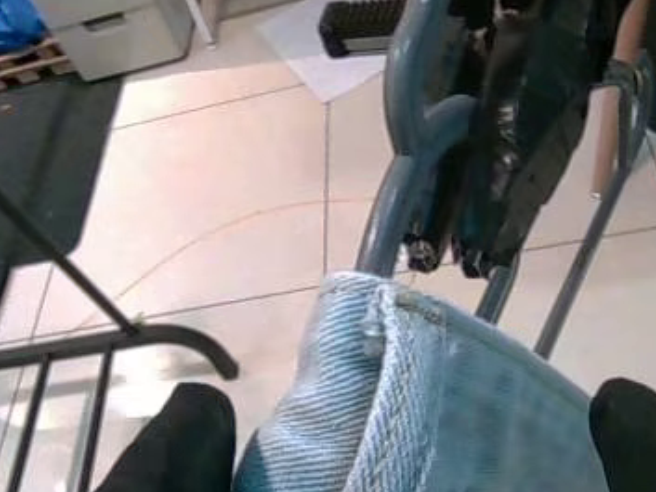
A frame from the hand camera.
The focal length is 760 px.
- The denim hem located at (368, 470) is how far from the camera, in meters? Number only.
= 0.087
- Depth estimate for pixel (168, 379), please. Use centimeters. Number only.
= 113.0
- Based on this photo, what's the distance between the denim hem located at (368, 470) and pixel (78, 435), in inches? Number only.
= 43.9
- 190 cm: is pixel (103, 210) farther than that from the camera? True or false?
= false
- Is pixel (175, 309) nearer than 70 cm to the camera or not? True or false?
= false
